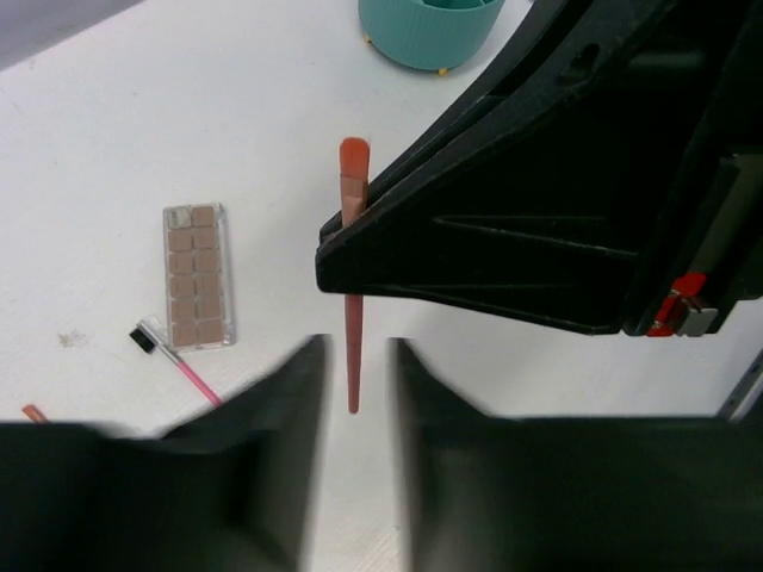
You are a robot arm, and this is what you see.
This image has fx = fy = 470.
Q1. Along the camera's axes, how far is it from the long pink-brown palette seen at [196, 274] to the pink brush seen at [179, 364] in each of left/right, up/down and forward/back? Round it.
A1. left: 1 cm, then down: 7 cm, then back: 2 cm

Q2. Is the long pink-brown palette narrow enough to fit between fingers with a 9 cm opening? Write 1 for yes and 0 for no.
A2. 1

